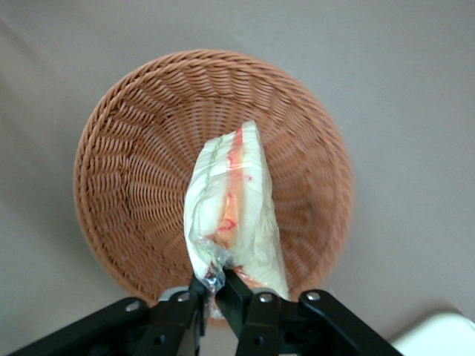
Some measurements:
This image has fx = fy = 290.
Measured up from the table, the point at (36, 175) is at 0.000 meters.
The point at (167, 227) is 0.019 meters above the table.
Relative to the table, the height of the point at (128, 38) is 0.000 meters.
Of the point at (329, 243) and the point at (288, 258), the point at (329, 243) is higher.
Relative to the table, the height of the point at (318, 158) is 0.034 meters.
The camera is 0.336 meters above the table.
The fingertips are 0.189 meters off the table.
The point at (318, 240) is 0.041 meters above the table.
